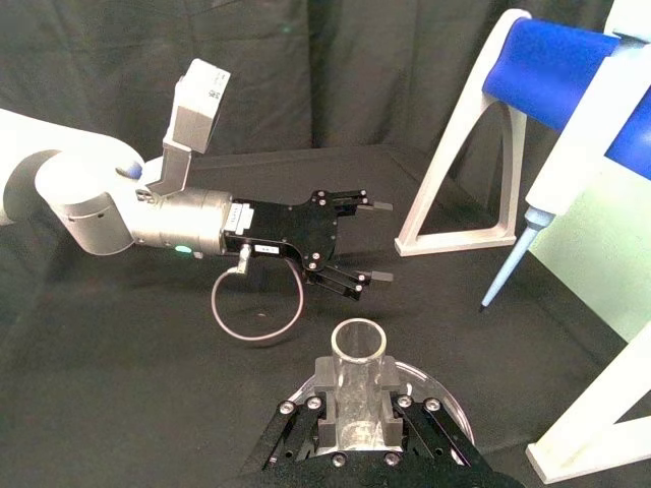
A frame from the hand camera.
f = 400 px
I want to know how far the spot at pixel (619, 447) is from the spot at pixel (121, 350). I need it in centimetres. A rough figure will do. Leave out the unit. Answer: 43
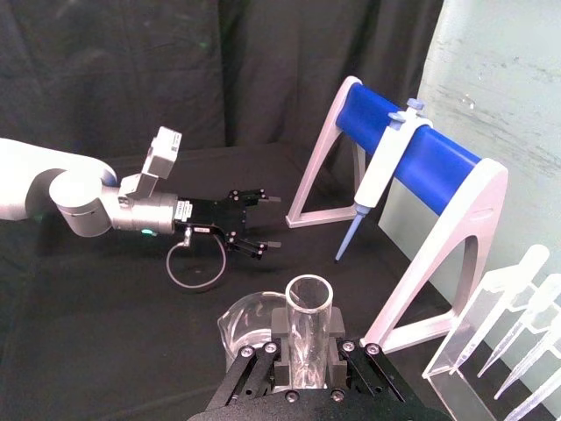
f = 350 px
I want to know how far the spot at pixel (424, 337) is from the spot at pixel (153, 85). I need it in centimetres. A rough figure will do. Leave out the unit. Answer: 71
